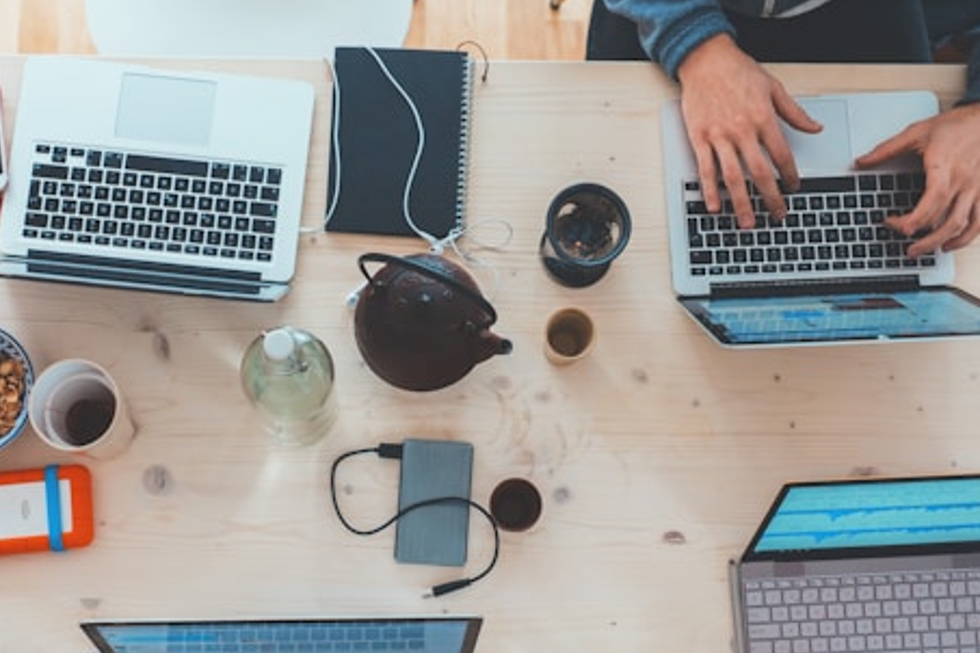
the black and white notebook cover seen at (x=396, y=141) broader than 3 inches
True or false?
true
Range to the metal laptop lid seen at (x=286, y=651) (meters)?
Roughly 1.15 meters.
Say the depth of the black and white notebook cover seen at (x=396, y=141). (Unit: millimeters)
It's 1313 millimeters away.
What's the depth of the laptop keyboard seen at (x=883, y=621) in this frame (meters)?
That's 1.24 meters.
